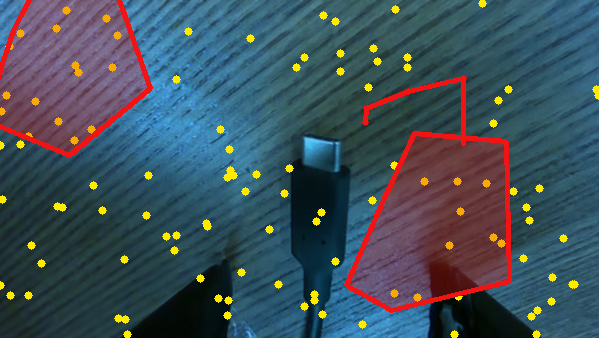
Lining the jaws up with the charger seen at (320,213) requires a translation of 0.3 centimetres to the left and 2.0 centimetres up.
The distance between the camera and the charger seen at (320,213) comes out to 8.7 centimetres.
